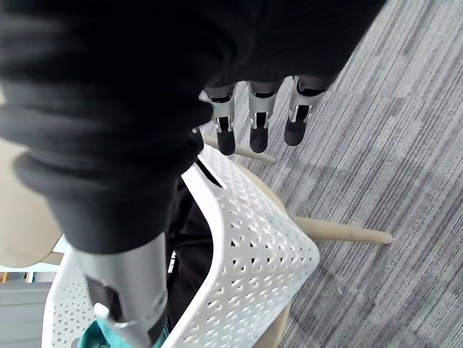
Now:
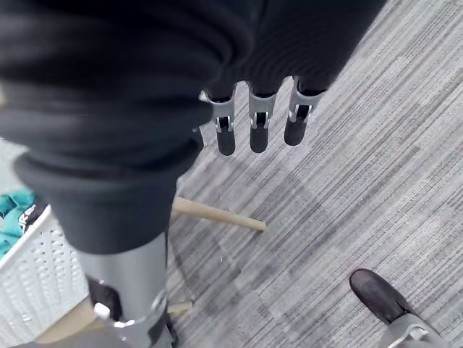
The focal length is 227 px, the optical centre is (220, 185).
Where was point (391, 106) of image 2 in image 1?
out of view
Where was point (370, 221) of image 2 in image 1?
out of view
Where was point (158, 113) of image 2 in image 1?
on the gripper
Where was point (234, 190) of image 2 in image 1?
[327, 201]
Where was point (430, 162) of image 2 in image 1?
out of view
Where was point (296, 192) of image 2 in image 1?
[422, 182]
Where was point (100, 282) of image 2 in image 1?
on the gripper
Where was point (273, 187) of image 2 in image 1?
[384, 185]
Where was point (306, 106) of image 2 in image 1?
on the gripper
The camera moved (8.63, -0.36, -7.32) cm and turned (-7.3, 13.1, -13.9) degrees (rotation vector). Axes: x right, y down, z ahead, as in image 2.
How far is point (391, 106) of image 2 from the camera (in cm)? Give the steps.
Same point in image 1: out of view, so can't triangulate
Depth ≈ 57.4 cm
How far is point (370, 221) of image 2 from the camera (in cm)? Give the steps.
Same point in image 1: out of view, so can't triangulate
Depth ≈ 53.0 cm
